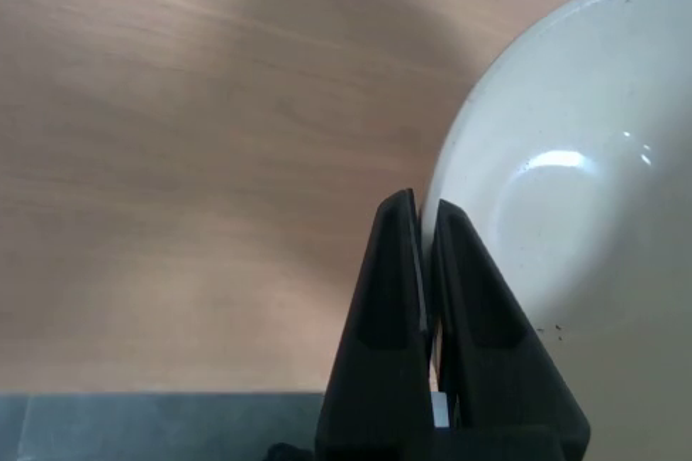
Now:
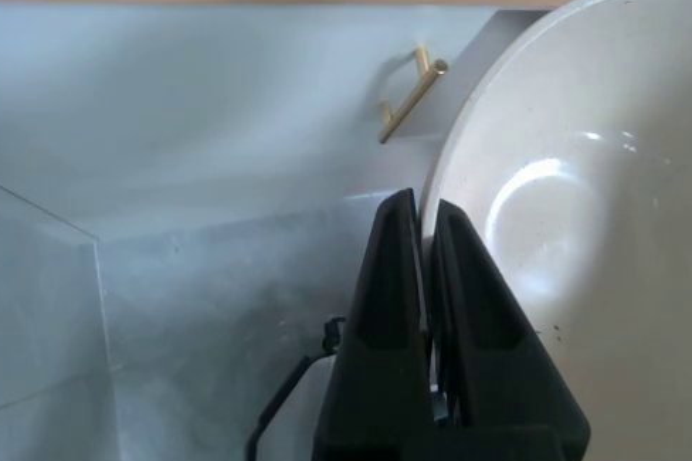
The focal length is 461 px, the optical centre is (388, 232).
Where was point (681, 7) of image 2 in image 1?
moved
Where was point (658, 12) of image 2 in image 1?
moved
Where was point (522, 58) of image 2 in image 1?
moved
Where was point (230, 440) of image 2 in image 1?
out of view
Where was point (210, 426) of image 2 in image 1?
out of view
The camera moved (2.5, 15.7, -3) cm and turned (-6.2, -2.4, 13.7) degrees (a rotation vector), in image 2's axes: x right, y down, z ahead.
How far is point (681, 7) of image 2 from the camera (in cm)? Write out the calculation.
In image 1: it moved, so can't triangulate
Depth ≈ 14.3 cm
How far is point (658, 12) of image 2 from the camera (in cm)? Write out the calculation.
In image 1: it moved, so can't triangulate
Depth ≈ 14.5 cm
